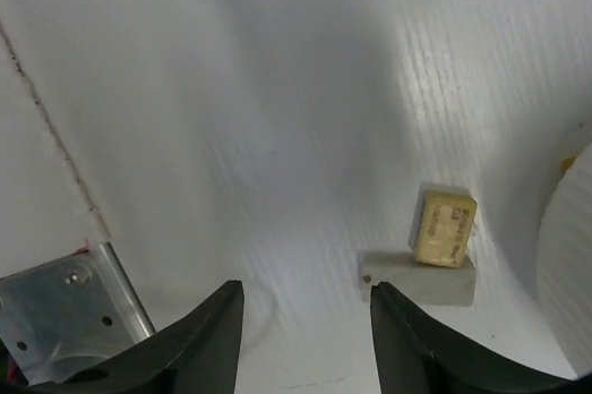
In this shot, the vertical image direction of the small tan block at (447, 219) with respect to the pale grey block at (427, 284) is up.
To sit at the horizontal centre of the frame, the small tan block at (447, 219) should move left.
